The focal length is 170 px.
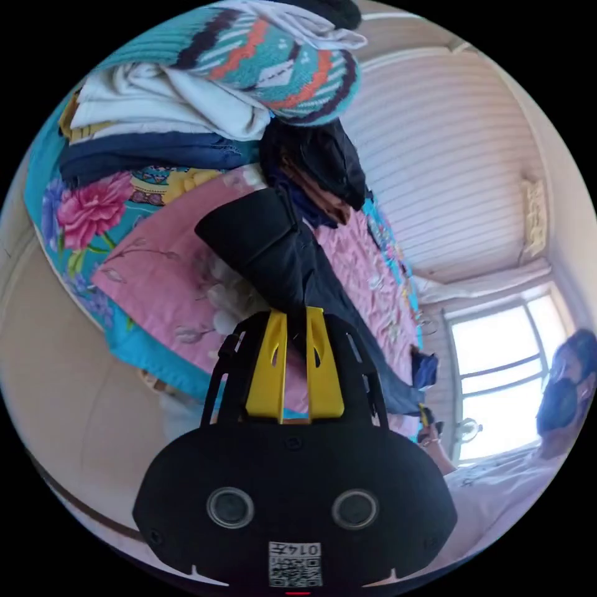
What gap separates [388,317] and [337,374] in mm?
742

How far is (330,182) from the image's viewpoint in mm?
292

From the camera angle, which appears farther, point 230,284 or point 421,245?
point 421,245

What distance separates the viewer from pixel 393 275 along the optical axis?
103.0 cm

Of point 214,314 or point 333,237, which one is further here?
point 333,237

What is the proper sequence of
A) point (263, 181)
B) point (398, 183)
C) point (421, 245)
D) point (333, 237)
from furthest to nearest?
point (421, 245) > point (398, 183) > point (333, 237) > point (263, 181)

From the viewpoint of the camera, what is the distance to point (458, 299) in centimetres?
181.7

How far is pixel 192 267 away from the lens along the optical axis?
0.171m

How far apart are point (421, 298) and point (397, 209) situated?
48.14 inches

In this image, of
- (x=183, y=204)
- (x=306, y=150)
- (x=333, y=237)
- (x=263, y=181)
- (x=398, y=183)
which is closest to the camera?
(x=183, y=204)

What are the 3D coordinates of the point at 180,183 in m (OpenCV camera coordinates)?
(-0.164, -0.165, 0.170)

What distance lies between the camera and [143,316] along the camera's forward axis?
13.7cm

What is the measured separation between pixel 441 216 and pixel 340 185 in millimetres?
2004

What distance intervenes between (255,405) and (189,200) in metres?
0.241

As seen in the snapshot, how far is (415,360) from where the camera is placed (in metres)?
0.909

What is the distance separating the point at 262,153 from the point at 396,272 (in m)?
1.168

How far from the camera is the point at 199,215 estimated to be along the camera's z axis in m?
0.181

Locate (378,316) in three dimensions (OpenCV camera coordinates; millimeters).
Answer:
(282, 43, 606)

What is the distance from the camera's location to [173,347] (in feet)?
0.521

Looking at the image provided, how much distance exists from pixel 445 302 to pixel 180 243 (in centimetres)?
277.9

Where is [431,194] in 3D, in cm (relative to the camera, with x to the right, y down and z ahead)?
(137.0, -115.4, 131.3)

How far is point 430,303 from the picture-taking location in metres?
2.085

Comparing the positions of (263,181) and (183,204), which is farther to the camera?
(263,181)
